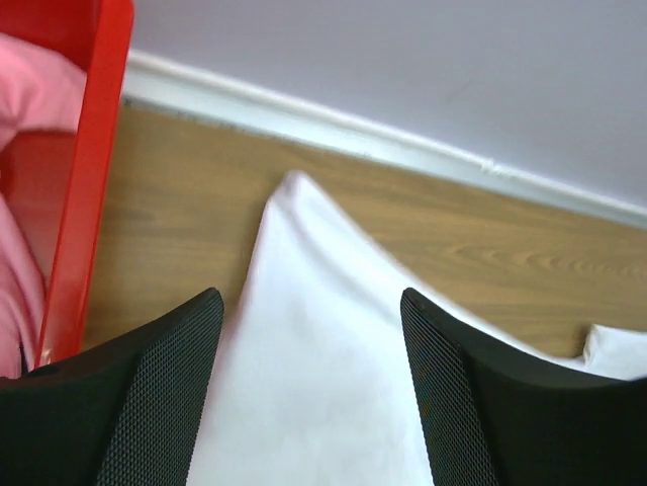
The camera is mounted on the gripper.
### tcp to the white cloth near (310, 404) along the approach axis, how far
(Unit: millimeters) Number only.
8

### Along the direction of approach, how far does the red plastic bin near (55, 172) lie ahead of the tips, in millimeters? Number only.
92

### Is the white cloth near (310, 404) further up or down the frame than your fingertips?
down

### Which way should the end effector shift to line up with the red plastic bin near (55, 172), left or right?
left

